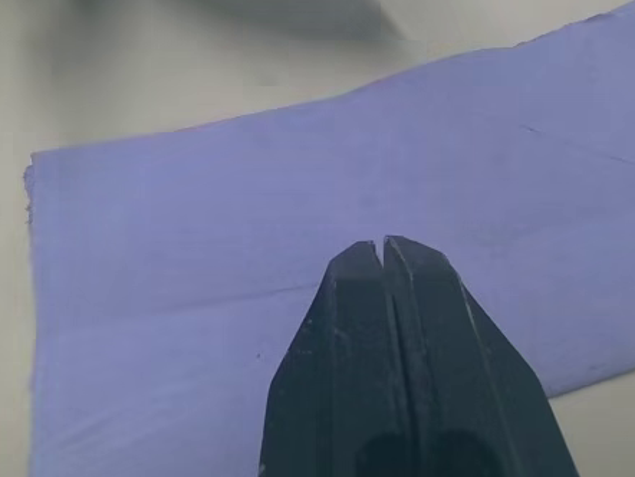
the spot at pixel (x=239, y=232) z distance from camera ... 4.8 inches
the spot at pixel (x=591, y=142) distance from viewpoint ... 5.0 inches
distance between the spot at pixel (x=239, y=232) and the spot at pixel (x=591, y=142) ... 3.3 inches
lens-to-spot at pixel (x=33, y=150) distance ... 5.6 inches
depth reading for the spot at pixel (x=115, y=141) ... 5.5 inches
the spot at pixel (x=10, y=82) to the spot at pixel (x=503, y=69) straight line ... 5.3 inches
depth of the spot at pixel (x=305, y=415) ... 2.5 inches
